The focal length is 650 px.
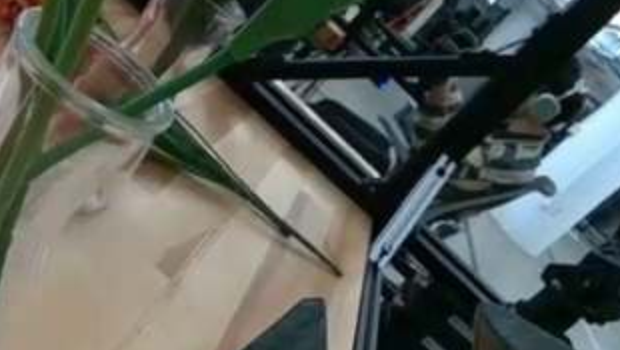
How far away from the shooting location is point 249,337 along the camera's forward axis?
15.81 inches

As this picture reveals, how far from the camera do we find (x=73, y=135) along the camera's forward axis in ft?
0.570

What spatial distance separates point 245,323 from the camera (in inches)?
16.12

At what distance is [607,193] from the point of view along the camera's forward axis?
4215 millimetres

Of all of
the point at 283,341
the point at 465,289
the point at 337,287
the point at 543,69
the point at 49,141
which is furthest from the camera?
the point at 465,289

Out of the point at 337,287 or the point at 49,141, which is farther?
the point at 337,287

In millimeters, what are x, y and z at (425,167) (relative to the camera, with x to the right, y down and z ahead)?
(130, -8, 721)

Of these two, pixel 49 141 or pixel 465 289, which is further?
pixel 465 289

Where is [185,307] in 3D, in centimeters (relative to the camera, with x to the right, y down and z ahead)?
(-7.2, 7.7, 37.9)

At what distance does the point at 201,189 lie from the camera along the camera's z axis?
1.653ft

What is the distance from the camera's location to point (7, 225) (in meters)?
0.191

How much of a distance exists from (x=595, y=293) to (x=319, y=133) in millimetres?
370

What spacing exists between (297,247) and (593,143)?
4.158 m

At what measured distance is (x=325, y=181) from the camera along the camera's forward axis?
0.737 meters

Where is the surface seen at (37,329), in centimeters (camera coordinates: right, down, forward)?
(-12.1, 6.9, 29.1)

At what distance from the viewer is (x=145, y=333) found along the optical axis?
33.7 cm

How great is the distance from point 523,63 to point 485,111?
62 millimetres

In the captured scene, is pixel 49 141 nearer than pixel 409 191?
Yes

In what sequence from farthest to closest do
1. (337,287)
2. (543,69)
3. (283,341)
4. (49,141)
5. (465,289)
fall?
(465,289), (543,69), (337,287), (49,141), (283,341)

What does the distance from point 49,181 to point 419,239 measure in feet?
2.014

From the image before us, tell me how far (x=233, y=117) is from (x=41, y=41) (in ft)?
1.658

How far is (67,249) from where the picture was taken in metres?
0.346

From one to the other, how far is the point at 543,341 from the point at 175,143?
440 millimetres
